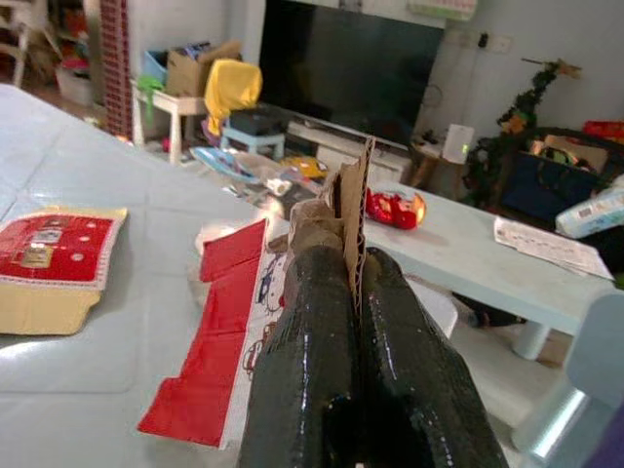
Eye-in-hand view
I'm trying to tell which is farther from the camera, the flattened red-and-white carton located at (225,332) or the spot at pixel (350,268).
(A) the flattened red-and-white carton located at (225,332)
(B) the spot at pixel (350,268)

A

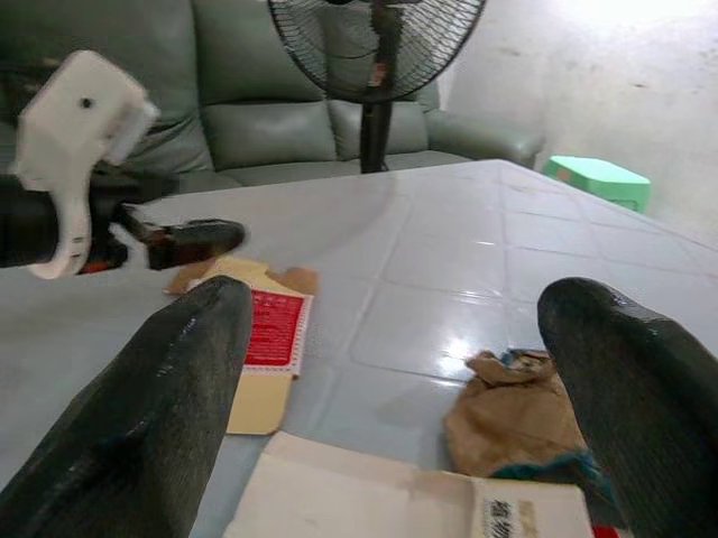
I'm trying to tell which is farther from the camera, the wad located at (512,419) or the spot at pixel (177,491).
(A) the spot at pixel (177,491)
(B) the wad located at (512,419)

B

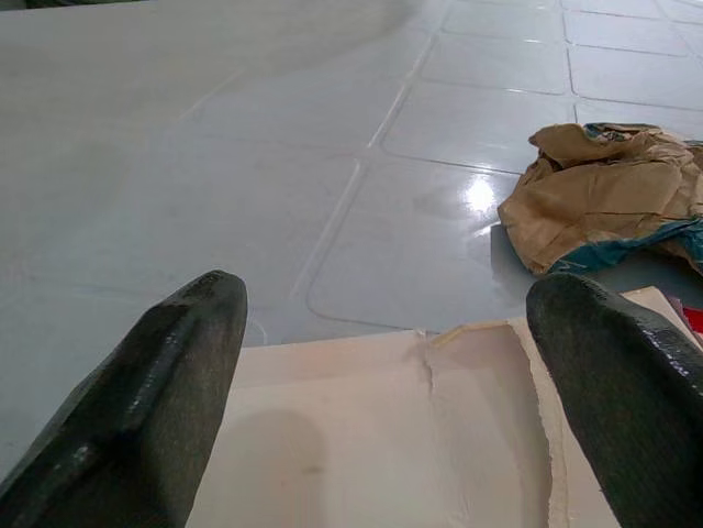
I'm trying to tell which is farther from the camera, the spot at pixel (493,107) or the flat pale card located at (406,441).
(A) the spot at pixel (493,107)
(B) the flat pale card located at (406,441)

A

